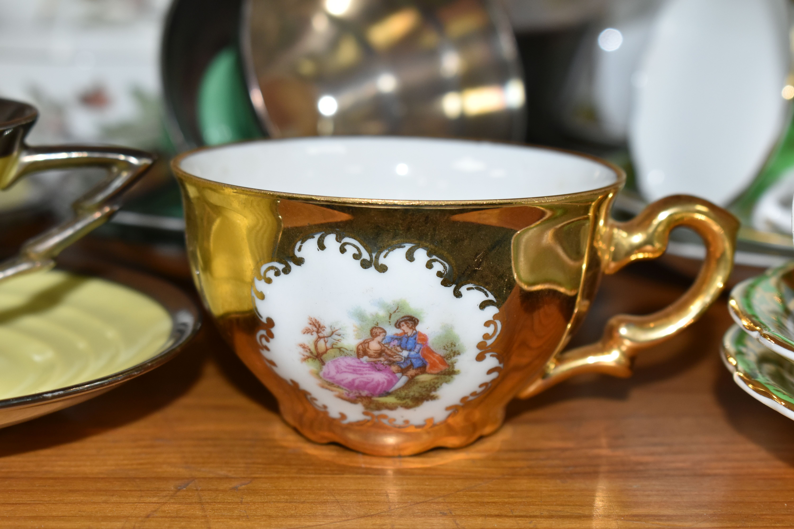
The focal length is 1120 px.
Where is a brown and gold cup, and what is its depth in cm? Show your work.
Position in the image: (422, 276)
Endpoints: (196, 272), (724, 280)
Span in the image = √((724 − 196)² + (280 − 272)²) = 528 px
Real span ≈ 9.4 cm
Distance = focal length × real span ÷ span in the image = 1120 × 9.4 ÷ 528 = 19.9 cm
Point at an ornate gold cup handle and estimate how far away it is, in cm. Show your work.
Position in the image: (668, 319)
Endpoints: (526, 396), (717, 206)
Span in the image = √((717 − 526)² + (396 − 206)²) = 269 px
Real span ≈ 5.1 cm
Distance = focal length × real span ÷ span in the image = 1120 × 5.1 ÷ 269 = 21.2 cm
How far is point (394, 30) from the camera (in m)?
0.31
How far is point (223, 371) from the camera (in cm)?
24.2
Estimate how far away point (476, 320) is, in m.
0.19
